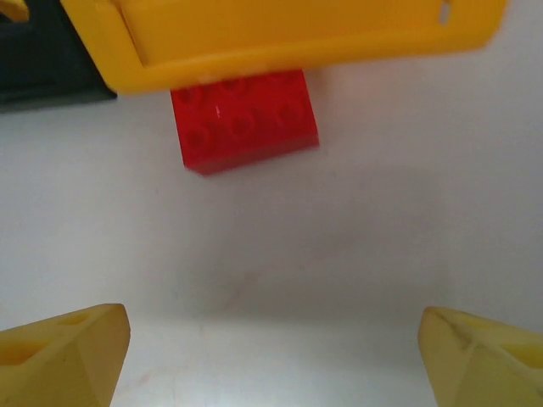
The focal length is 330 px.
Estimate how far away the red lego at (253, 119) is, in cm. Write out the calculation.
Real size ≈ 4.7 cm
Edge pixels: (178, 134), (311, 109)
Apparent size = sqrt((311 - 178)^2 + (134 - 109)^2) = 135 px
Distance = focal length * real size / apparent size = 330 * 4.7 / 135 = 11.5 cm
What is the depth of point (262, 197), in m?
0.13
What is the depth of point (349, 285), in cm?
11.9
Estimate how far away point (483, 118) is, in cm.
11.7
